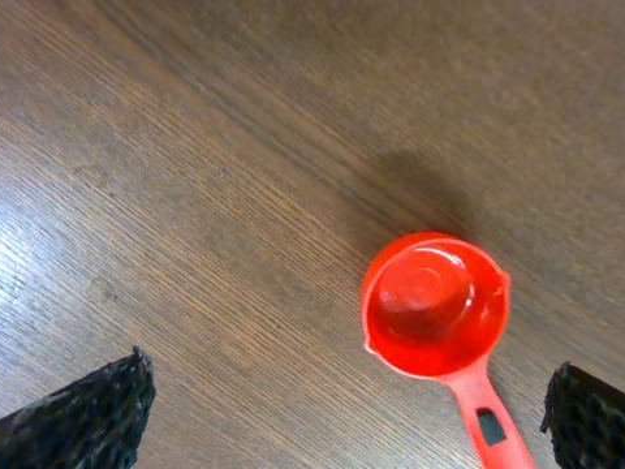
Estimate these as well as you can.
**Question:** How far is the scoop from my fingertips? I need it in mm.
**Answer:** 103 mm

